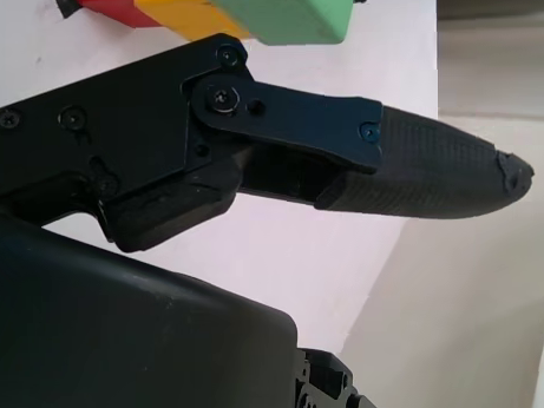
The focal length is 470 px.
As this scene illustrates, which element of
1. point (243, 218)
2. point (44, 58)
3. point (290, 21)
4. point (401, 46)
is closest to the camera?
point (290, 21)

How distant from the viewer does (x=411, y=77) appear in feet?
2.481

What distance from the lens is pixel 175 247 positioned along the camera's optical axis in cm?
36.0

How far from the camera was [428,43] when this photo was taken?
0.802m

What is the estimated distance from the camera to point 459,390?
0.691 m

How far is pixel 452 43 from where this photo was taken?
1.722 m

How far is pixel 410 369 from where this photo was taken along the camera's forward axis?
718 millimetres

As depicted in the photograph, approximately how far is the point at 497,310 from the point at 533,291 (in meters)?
0.081

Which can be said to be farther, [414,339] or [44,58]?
[414,339]

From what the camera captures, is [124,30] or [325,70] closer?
[124,30]

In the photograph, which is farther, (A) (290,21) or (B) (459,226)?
(B) (459,226)

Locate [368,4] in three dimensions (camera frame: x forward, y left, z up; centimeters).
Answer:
(57.1, -11.9, 24.6)

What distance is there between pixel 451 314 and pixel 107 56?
27.50 inches

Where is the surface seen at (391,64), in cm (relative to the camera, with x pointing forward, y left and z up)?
(67.0, -17.1, 20.1)

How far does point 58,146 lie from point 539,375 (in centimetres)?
74.8

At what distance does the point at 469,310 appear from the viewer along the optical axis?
0.785 meters

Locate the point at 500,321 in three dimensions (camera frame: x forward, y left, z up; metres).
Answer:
(0.767, -0.375, -0.193)

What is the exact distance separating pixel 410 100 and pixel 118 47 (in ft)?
1.941

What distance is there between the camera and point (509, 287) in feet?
2.670

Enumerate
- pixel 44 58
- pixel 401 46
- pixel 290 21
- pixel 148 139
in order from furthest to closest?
pixel 401 46 > pixel 44 58 > pixel 290 21 > pixel 148 139

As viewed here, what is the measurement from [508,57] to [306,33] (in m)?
1.673

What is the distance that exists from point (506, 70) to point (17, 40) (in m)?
1.671

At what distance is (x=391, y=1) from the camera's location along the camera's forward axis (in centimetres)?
63.2
